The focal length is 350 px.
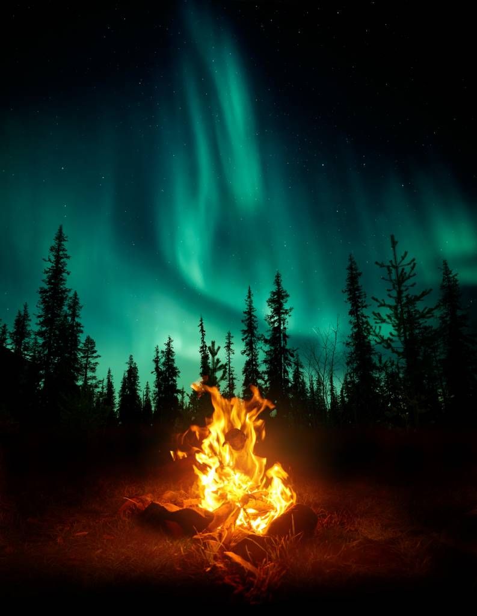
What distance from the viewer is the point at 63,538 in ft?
18.1

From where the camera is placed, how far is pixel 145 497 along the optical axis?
729cm

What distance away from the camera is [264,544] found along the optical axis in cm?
497

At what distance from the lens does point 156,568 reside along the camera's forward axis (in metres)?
4.62

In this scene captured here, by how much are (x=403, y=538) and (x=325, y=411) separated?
9.59 metres

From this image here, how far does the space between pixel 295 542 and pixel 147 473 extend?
211 inches

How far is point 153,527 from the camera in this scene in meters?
5.84

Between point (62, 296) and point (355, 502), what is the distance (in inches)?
1151

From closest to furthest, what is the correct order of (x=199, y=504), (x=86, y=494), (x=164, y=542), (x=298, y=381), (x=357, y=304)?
(x=164, y=542), (x=199, y=504), (x=86, y=494), (x=298, y=381), (x=357, y=304)

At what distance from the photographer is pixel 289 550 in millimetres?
4961

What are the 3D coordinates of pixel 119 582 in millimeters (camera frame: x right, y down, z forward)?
(-1461, 3362, 4273)

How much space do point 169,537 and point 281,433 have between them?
6.55 metres

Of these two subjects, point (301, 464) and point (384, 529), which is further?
point (301, 464)

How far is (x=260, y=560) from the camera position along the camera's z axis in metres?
4.71

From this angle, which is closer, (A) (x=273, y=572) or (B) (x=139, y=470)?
(A) (x=273, y=572)

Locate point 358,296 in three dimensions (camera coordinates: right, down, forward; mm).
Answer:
(10493, -971, 30375)

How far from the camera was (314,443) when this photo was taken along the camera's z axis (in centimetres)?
1065

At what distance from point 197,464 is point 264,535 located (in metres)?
2.84

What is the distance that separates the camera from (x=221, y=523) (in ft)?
18.3

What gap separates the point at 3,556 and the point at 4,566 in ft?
1.20

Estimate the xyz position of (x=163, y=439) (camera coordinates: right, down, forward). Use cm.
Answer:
(-233, 407, 1077)

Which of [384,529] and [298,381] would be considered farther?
[298,381]

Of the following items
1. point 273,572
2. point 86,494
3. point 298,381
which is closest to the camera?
point 273,572
